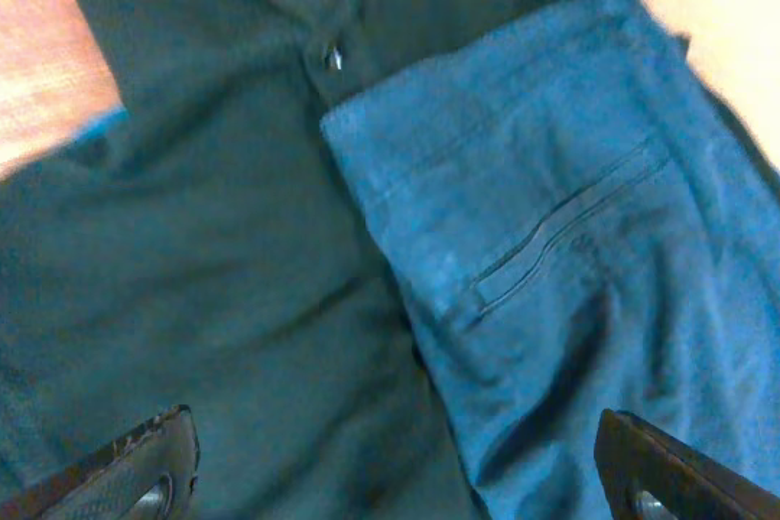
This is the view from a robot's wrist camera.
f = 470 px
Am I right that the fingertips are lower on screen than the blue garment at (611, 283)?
Yes.

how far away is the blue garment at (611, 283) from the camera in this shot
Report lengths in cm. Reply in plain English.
The blue garment at (611, 283) sits about 21.9 cm away.

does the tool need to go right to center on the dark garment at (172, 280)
no

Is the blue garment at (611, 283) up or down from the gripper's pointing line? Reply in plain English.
In the gripper's own frame, pointing straight at the blue garment at (611, 283) requires the gripper to move down.

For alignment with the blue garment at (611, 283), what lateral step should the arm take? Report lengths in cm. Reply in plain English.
9.5 cm to the right, approximately.

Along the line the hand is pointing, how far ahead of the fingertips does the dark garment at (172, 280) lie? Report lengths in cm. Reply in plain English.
Approximately 7.1 cm.

